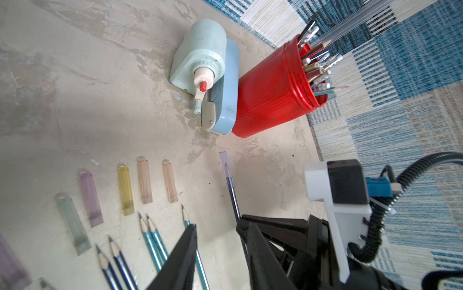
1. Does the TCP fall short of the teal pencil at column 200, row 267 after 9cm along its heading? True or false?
false
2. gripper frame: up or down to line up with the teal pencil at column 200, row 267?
It's down in the gripper's frame.
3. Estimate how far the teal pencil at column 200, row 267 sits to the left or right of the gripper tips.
0.030m to the left or so.
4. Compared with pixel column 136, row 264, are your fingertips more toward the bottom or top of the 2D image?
The fingertips are nearer the top of the 2D image than pixel column 136, row 264.
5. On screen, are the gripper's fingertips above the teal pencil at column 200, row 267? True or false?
True.
